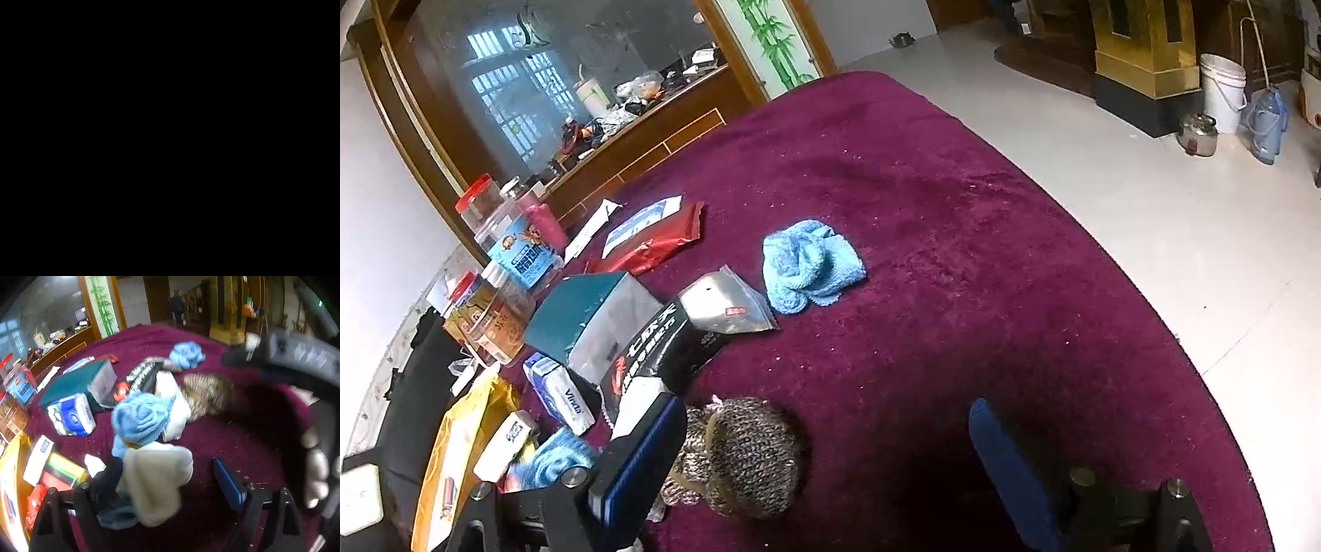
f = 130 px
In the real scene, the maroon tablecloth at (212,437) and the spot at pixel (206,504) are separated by 8 centimetres, point to point.
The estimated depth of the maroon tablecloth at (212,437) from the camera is 15 centimetres.
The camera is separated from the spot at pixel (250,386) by 21 centimetres.
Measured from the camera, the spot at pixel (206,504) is 11 centimetres away.
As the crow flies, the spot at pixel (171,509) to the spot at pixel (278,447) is 16 centimetres.
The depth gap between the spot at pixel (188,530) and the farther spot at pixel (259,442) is 5 centimetres.
